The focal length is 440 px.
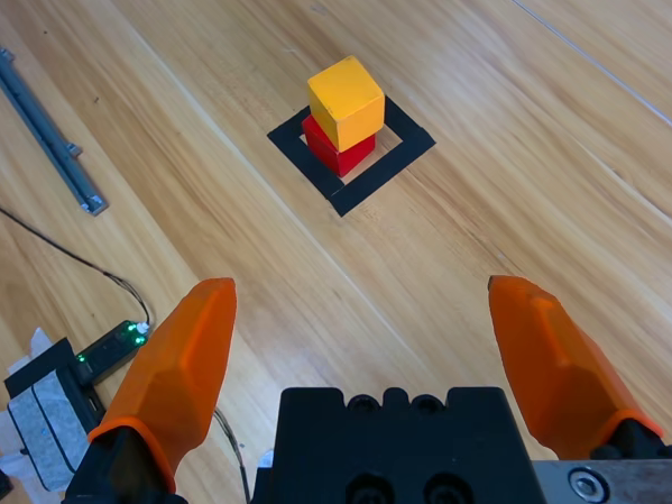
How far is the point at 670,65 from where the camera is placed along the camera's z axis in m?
0.37

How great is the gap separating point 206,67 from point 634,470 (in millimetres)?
433

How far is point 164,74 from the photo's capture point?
414mm

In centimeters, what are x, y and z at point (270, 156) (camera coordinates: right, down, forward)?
(-5.5, -8.1, 37.8)

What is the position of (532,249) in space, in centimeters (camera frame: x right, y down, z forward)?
(15.1, -0.2, 33.3)

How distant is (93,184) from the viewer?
1.261ft

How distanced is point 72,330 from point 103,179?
0.13 m

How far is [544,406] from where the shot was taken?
10.6cm

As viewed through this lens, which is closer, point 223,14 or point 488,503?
point 488,503

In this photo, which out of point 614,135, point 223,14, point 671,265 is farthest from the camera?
point 223,14

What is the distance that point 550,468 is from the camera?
7.2 centimetres

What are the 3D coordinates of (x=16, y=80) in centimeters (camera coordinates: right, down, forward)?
(-29.5, -15.8, 41.5)

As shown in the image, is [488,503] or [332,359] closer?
[488,503]

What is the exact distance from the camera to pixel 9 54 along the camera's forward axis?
434mm

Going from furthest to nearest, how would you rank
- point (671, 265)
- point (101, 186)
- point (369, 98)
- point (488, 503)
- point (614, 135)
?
1. point (101, 186)
2. point (614, 135)
3. point (671, 265)
4. point (369, 98)
5. point (488, 503)

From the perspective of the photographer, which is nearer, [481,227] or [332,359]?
[332,359]

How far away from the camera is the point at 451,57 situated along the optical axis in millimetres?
392

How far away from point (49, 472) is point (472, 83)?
0.44 meters

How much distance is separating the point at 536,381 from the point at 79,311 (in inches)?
13.83

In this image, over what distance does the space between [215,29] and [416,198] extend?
10.04 inches

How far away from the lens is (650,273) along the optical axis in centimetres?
32.0

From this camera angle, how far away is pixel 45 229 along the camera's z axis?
0.38 m

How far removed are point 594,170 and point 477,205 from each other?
0.326ft
